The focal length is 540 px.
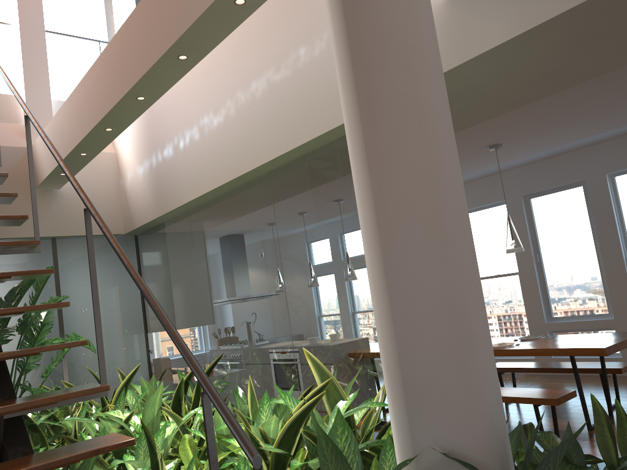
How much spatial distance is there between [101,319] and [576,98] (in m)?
4.43

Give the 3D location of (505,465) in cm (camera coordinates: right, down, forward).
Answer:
(52, 63, 147)

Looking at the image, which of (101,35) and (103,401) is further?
(101,35)

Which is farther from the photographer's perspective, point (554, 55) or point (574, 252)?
point (574, 252)

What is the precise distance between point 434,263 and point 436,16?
1.38m

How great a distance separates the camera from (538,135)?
15.8 feet

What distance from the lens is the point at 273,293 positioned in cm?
365

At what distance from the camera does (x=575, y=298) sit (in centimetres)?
675

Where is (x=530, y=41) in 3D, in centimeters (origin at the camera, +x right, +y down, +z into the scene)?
(87, -77, 217)

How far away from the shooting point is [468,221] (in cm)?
159

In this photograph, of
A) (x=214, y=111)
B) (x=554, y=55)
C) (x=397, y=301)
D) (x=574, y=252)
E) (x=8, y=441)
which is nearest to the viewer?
(x=397, y=301)

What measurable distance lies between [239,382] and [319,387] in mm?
1845

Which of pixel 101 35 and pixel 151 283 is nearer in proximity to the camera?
pixel 151 283

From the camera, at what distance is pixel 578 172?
659 cm

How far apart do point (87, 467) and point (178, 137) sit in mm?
2851

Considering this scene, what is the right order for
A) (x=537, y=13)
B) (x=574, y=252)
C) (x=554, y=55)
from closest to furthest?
(x=537, y=13) < (x=554, y=55) < (x=574, y=252)

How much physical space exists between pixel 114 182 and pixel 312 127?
9.85ft

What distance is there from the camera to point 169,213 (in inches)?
180

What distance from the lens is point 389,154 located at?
1542mm

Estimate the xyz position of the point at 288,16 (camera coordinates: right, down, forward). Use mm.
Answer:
(-149, -1280, 3185)

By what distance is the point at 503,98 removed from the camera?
9.25 feet

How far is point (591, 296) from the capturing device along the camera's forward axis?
260 inches

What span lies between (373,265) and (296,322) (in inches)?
77.2
